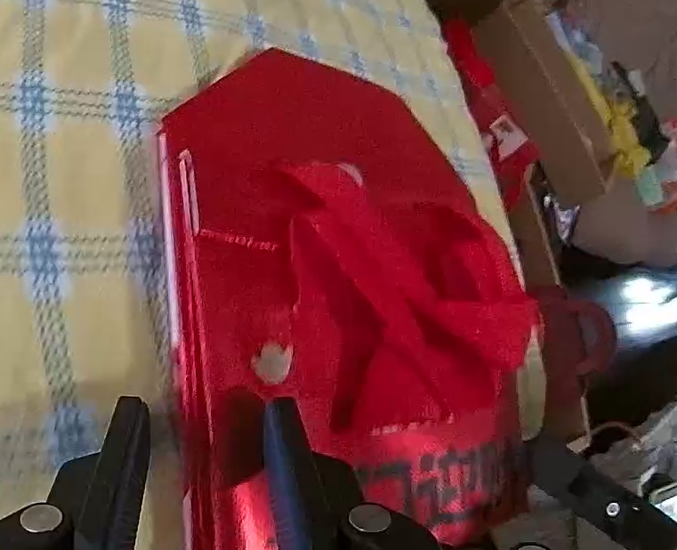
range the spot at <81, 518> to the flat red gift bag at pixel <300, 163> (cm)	12
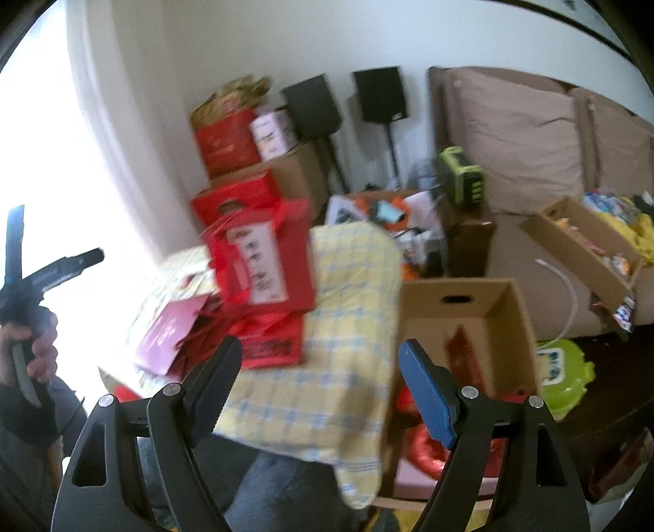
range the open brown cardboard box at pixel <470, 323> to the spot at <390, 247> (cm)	25
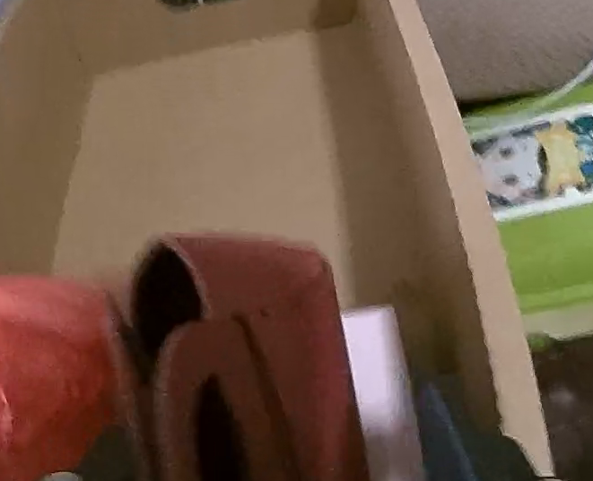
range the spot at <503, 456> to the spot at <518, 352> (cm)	6
